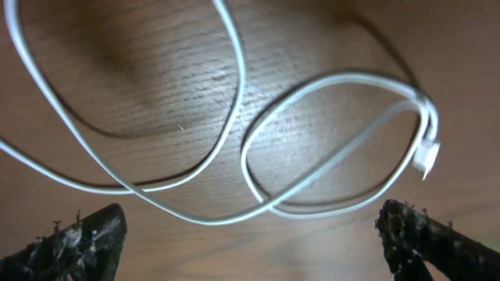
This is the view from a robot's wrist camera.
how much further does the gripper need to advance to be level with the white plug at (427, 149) approximately 59 mm
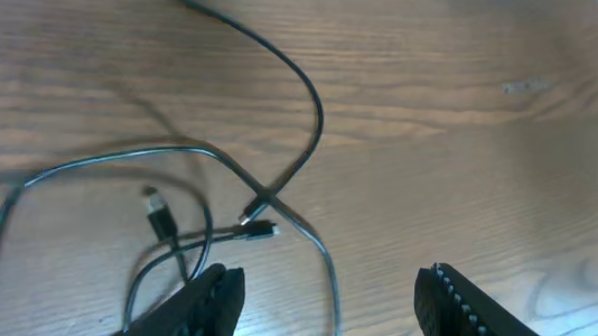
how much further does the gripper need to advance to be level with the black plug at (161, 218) approximately 148 mm
